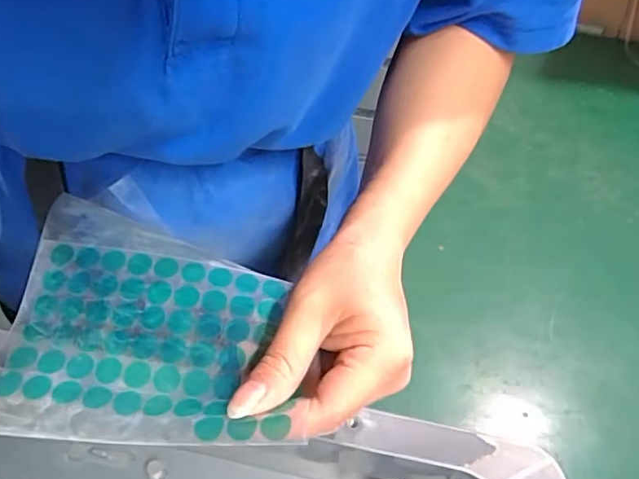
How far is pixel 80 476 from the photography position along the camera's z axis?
13.16 inches

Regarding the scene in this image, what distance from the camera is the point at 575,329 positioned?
149.0 cm

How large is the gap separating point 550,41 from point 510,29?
26 mm

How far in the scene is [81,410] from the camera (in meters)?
0.218

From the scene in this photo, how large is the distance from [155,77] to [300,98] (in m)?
0.082

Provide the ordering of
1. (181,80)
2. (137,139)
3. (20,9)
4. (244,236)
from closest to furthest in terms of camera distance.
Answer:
(20,9) → (181,80) → (137,139) → (244,236)

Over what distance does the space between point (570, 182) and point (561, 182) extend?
24 mm

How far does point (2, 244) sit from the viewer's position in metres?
0.390

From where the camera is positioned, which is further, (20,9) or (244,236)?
(244,236)

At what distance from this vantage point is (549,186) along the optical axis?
1851mm

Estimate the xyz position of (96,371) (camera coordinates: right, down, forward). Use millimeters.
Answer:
(-96, 57, 233)

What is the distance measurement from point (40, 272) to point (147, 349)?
0.222 ft

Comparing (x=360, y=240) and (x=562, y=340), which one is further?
(x=562, y=340)

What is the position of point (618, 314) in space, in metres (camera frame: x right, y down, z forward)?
(0.822, 0.206, 1.589)

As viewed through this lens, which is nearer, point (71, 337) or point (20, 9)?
point (20, 9)

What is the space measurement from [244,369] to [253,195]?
0.170 meters

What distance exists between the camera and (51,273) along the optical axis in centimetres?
25.5

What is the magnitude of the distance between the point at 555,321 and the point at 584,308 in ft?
0.420

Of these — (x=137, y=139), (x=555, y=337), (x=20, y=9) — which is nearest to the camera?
(x=20, y=9)

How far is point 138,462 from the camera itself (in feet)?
1.132

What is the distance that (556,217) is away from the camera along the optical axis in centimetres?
174.1

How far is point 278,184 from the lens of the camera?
0.393 metres

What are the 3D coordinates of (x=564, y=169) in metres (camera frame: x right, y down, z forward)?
(0.814, -0.233, 1.906)
